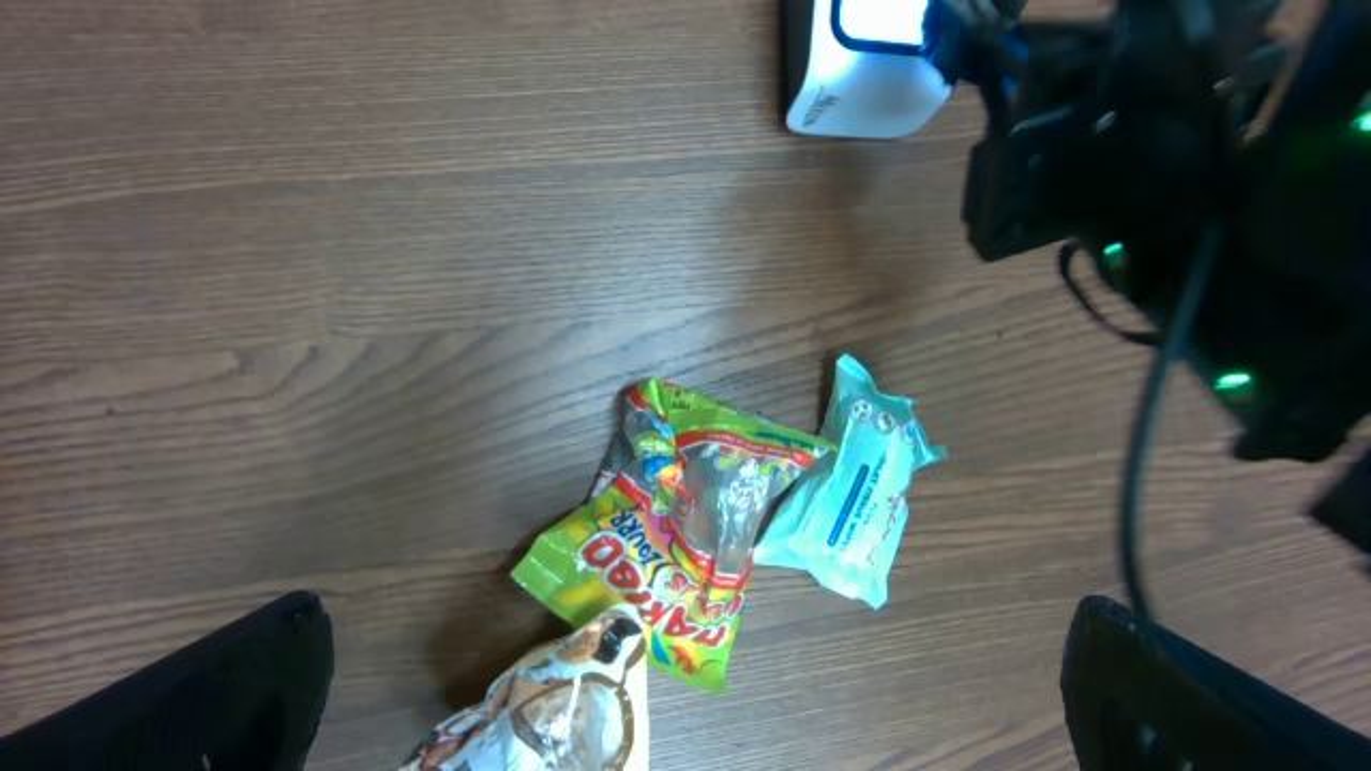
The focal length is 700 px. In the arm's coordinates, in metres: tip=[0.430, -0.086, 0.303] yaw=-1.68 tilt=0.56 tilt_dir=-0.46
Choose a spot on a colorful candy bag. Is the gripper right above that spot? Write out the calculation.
Colorful candy bag: at (650, 547)
Spot straight below the gripper: (572, 479)
Gap right in the picture ≈ 0.039 m
Gap up in the picture ≈ -0.033 m
Picture right, in the arm's axes = (cos(yaw), sin(yaw)) = (cos(-1.68), sin(-1.68)) = (-0.109, -0.994)
Picture up, in the arm's axes = (-sin(yaw), cos(yaw)) = (0.994, -0.109)
Move = gap right × picture right + gap up × picture up = 0.039 × (-0.109, -0.994) + (-0.033) × (0.994, -0.109) = (-0.037, -0.035) m
Target = tip + move = (0.430, -0.086) + (-0.037, -0.035) = (0.393, -0.121) m
Distance to move = √((-0.037)² + (-0.035)²) = 0.051 m
Lined up (within 0.02 m)? 0.051 ≥ 0.02, so no
